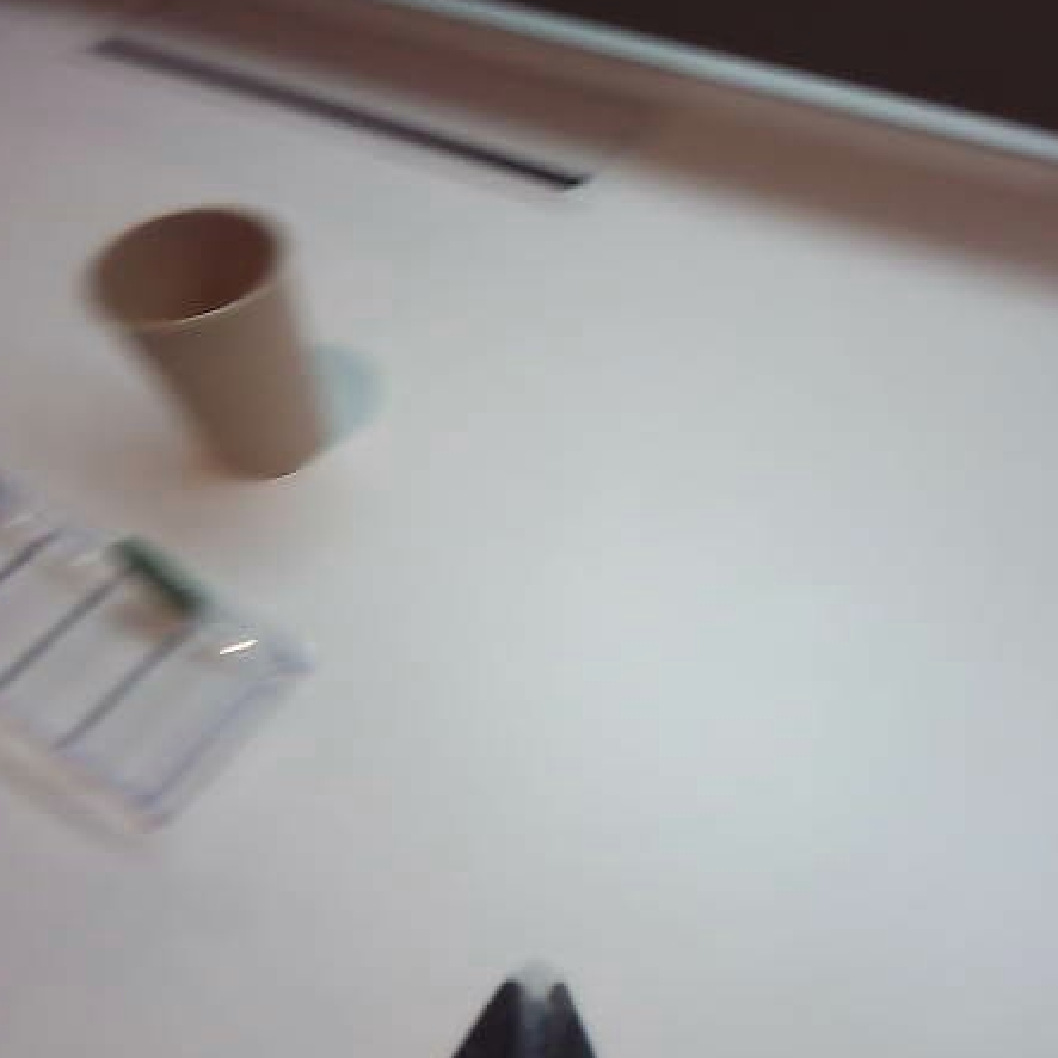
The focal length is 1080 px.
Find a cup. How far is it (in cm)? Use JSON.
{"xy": [187, 285], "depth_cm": 44.3}
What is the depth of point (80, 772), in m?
0.382
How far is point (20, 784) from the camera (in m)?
0.380
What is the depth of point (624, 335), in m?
0.518
